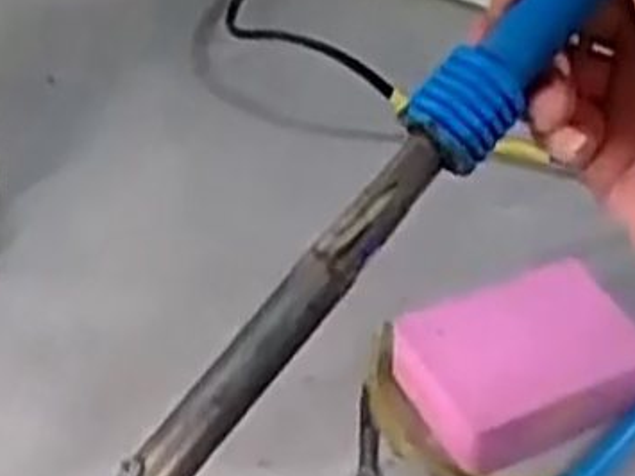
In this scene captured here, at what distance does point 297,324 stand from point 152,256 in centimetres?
20.1

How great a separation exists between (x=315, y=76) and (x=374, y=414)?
182 mm

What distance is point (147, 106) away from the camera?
607 mm

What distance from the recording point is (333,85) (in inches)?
23.20

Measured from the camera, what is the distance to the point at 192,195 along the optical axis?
0.562 meters

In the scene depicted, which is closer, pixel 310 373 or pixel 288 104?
pixel 310 373

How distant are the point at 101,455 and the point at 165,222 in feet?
0.392

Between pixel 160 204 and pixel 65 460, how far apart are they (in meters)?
0.132

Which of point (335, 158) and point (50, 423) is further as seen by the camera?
point (335, 158)

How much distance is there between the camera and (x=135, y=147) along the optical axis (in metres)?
0.582

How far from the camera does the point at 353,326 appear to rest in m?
0.503

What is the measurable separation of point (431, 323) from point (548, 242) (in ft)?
0.261

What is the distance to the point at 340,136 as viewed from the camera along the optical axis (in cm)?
58.9

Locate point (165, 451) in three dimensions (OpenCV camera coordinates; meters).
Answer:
(-0.038, 0.054, 0.341)

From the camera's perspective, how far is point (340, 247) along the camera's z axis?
353mm

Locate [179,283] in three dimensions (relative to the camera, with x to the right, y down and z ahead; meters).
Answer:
(-0.055, 0.018, 0.539)

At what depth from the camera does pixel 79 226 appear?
551mm

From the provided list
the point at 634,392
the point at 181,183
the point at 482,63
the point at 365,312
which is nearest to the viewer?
the point at 482,63

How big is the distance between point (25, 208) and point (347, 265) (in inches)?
9.45

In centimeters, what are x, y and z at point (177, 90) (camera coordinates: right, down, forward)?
(-6.4, -6.8, 62.3)

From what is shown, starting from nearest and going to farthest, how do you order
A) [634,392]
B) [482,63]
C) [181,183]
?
[482,63], [634,392], [181,183]

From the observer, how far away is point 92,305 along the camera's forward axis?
1.726ft
